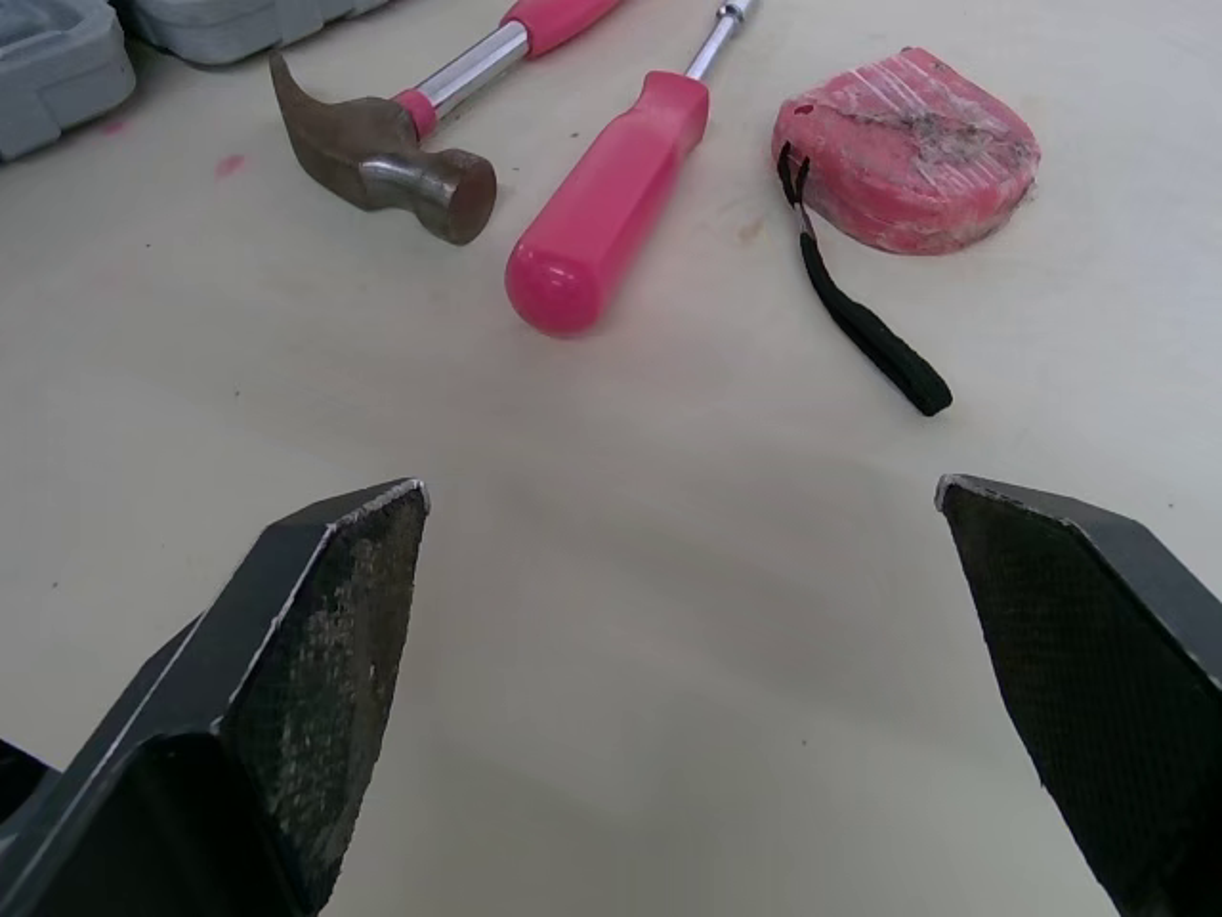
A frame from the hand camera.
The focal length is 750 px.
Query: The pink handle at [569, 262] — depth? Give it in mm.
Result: 155 millimetres
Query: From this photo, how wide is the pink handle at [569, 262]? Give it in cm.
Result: 2.1 centimetres
